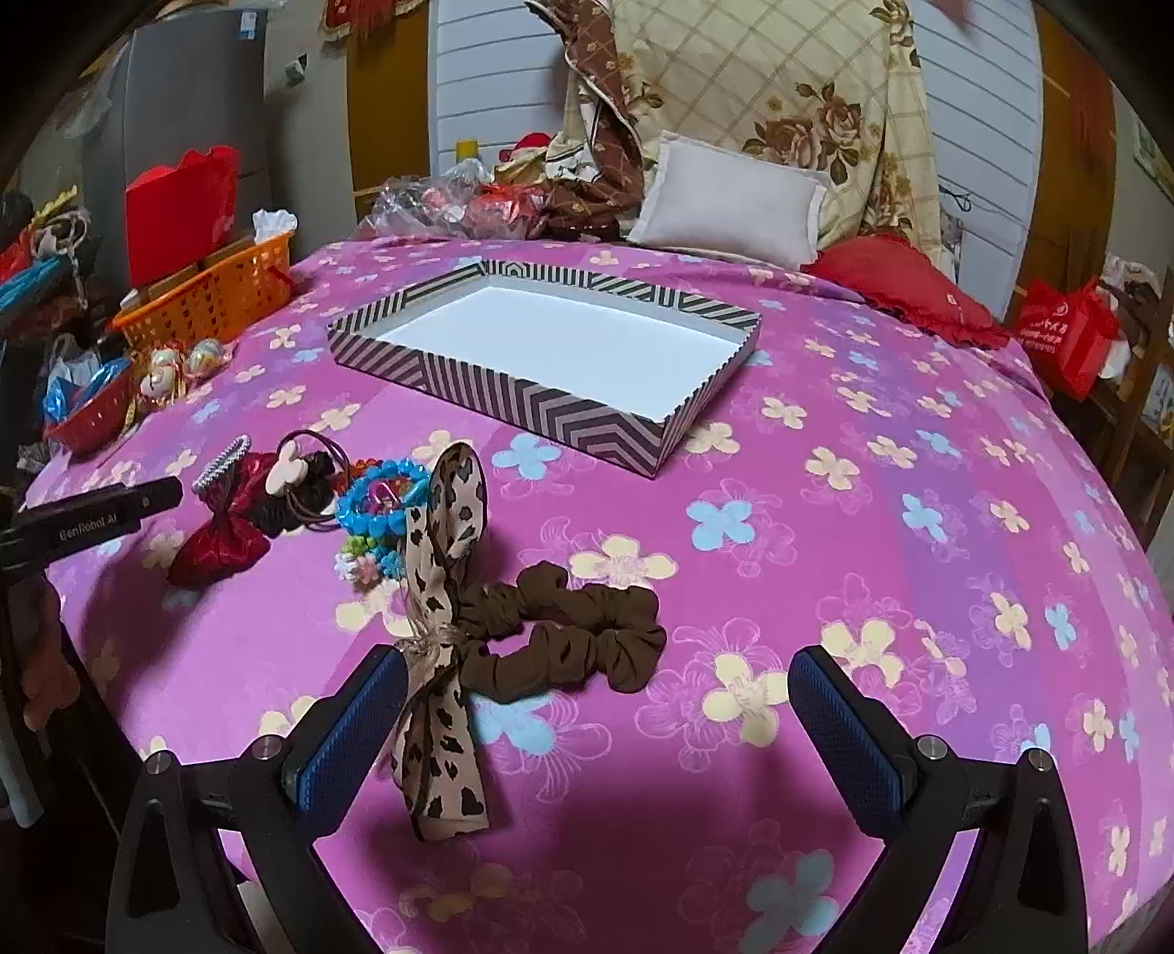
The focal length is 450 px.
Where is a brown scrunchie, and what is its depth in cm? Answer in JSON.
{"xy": [609, 634], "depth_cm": 16.3}
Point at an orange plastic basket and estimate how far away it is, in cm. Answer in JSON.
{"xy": [242, 289], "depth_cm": 44.1}
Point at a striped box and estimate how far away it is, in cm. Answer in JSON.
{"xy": [633, 442], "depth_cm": 23.4}
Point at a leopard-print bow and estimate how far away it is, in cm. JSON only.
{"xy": [430, 759], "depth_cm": 11.1}
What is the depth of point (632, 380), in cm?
32.2
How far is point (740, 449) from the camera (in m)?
0.27
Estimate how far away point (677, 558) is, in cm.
20.8
